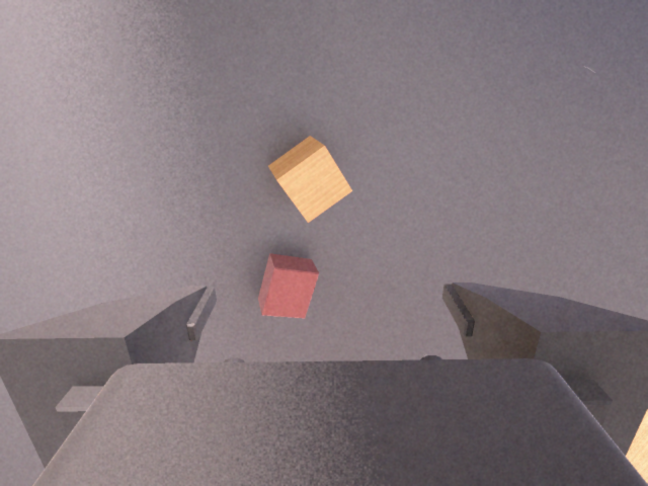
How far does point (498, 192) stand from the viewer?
42.4 centimetres

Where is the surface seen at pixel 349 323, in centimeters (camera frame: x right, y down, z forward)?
(3.1, 9.7, 44.3)

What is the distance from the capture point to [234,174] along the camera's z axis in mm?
330

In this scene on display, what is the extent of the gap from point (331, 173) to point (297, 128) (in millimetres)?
59

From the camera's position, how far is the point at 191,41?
0.279 m

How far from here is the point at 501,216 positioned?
0.440m

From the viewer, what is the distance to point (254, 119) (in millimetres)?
316

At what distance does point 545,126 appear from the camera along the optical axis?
40.3cm

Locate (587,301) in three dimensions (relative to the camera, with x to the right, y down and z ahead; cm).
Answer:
(40.2, 8.9, 56.0)

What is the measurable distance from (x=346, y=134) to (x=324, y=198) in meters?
0.074

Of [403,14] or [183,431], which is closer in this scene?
[183,431]

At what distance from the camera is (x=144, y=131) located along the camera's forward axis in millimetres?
296

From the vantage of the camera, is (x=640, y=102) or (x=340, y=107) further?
(x=640, y=102)

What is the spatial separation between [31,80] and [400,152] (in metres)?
0.305

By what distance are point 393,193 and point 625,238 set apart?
0.384 meters

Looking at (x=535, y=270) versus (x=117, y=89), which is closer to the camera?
(x=117, y=89)

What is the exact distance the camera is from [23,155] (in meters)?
0.280

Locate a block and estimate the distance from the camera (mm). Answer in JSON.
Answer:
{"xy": [310, 177], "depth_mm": 302}
